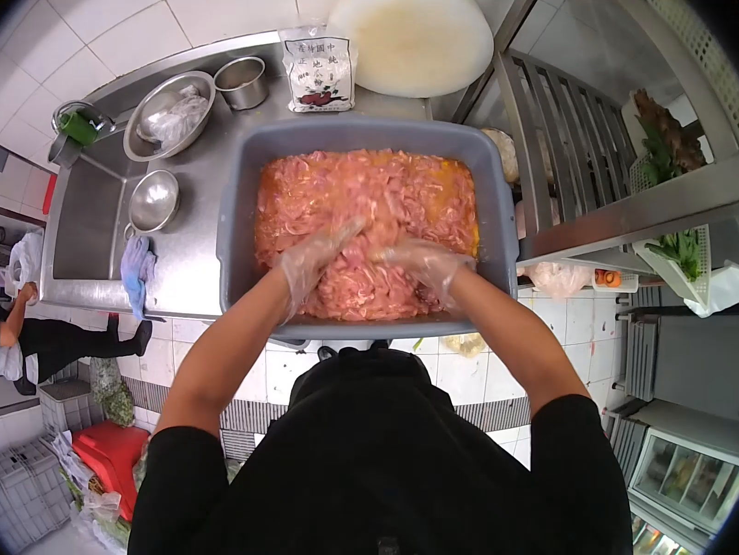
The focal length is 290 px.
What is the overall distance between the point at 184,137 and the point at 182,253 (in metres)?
0.287

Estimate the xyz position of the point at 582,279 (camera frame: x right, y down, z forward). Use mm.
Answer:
(594, -1, 631)

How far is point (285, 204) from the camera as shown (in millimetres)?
523

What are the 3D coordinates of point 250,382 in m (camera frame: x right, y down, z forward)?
(-0.637, 0.564, 1.368)

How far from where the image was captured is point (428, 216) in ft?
1.788

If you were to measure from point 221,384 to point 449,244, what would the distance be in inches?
18.18

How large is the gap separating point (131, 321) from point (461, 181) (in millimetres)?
1878

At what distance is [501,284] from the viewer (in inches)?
18.63

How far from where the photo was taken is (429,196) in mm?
540

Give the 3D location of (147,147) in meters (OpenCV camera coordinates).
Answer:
(-0.617, -0.376, 0.555)

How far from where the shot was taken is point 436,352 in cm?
144.1

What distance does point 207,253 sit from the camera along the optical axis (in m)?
0.579

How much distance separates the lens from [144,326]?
1.300 metres

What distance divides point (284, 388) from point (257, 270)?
1040mm

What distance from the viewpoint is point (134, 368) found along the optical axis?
129.4 cm

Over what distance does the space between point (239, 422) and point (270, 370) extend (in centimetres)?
40.1

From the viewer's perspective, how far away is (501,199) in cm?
45.8
